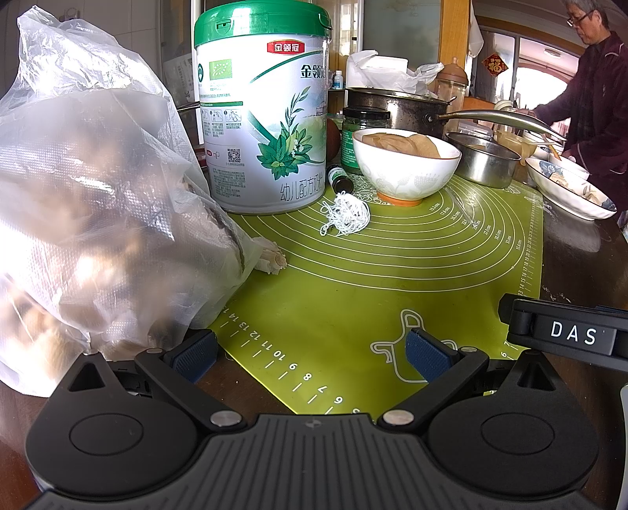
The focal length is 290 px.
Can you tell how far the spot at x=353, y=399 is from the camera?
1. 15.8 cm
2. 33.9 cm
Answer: 1
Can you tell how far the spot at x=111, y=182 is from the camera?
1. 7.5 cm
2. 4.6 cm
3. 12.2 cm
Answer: 3
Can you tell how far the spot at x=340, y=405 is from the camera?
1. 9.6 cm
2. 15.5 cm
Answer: 2
